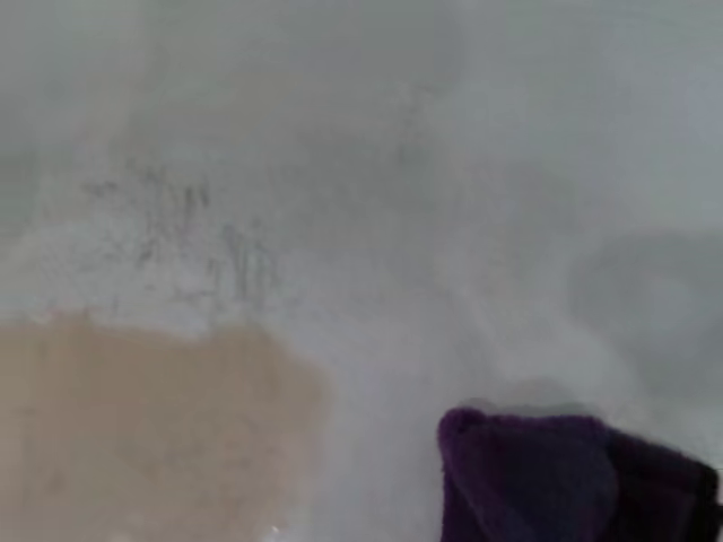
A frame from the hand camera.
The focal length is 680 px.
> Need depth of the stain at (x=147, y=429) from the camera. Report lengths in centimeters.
Roughly 21.0 cm.
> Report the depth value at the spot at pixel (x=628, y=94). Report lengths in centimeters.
Roughly 23.4 cm.
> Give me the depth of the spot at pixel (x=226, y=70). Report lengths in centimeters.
Roughly 24.1 cm.
